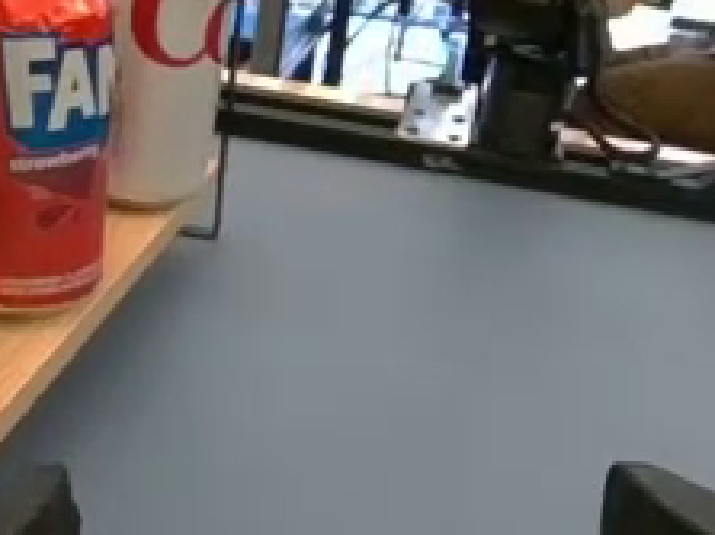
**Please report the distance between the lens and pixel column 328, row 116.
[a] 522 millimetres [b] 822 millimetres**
[b]

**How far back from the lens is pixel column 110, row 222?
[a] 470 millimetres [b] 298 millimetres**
[a]

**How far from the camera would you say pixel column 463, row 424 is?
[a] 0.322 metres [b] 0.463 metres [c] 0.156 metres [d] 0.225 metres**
[b]

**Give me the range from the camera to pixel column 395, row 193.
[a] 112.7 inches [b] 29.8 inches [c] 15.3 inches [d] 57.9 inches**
[b]

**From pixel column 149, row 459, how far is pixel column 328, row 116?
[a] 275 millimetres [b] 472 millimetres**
[b]

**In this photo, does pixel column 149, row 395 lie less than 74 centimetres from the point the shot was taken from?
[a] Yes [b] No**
[a]

